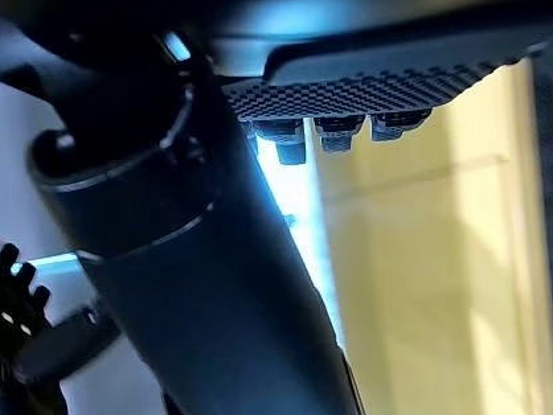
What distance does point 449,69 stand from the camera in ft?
0.218

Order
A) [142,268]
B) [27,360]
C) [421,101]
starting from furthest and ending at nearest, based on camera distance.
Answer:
[27,360]
[421,101]
[142,268]

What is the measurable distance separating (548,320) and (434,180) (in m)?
0.255

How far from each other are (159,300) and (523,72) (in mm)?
603

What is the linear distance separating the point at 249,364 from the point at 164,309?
0.020 m

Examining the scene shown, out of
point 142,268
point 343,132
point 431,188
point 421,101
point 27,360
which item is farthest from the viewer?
point 431,188

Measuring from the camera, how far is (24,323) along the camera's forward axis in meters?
0.344

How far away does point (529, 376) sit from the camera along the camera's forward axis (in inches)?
20.14

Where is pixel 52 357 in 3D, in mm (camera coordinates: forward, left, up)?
(289, 163, -109)

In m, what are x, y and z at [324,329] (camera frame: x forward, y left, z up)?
(0.083, -0.010, -0.026)

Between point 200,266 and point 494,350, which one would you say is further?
point 494,350

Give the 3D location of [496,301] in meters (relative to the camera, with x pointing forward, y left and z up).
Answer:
(0.539, -0.311, -0.132)

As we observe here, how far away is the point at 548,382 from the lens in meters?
0.516

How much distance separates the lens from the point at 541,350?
1.677 feet

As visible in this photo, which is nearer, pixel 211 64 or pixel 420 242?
pixel 211 64

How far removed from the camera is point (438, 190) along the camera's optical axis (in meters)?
0.608

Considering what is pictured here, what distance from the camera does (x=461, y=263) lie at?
0.585 m

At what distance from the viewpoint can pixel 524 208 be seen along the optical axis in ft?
1.664

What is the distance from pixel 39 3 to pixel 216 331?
0.168 feet

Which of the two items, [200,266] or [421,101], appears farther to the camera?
[421,101]

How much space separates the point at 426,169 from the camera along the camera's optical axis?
0.624 meters

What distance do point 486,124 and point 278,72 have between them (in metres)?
0.548
